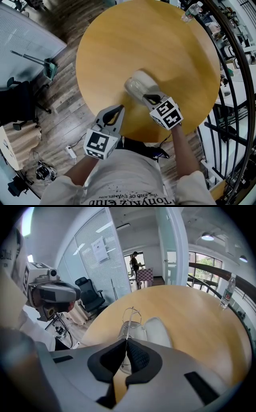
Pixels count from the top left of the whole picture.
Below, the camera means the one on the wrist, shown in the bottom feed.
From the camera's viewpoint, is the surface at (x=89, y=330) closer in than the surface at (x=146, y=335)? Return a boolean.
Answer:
False
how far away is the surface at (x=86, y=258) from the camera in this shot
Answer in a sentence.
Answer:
In this image, the depth of the surface at (x=86, y=258) is roughly 98.8 centimetres.
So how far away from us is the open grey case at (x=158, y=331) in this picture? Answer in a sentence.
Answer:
Looking through the camera, the open grey case at (x=158, y=331) is about 15.9 centimetres away.
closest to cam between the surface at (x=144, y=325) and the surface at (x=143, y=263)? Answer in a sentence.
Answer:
Comparing the surface at (x=144, y=325) and the surface at (x=143, y=263), the smaller distance from the camera belongs to the surface at (x=144, y=325).
